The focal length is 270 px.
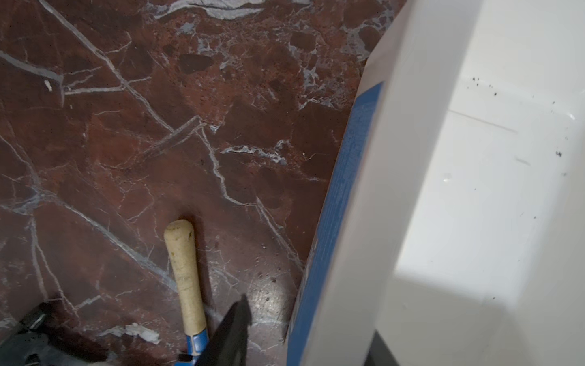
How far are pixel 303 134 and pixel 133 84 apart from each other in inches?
5.68

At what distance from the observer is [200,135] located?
0.228 meters

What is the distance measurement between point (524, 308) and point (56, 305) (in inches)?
16.18

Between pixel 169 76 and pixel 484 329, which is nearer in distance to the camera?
pixel 169 76

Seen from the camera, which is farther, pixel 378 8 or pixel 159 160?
pixel 159 160

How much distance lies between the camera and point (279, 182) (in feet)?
0.772

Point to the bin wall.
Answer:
[371,173]

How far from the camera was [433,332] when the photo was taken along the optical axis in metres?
0.259

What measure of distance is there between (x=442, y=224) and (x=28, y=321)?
36.0 centimetres

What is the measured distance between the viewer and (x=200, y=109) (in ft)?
0.735

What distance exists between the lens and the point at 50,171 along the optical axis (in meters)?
0.235

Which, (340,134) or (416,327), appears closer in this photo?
(340,134)

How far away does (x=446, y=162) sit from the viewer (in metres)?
0.226

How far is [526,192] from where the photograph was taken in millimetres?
226

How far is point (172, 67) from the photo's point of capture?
0.218 meters

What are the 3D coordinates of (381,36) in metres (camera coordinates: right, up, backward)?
(0.072, 0.111, -0.212)

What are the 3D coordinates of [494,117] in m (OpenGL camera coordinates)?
(0.164, 0.050, -0.216)

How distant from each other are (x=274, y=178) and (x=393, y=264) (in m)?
0.177
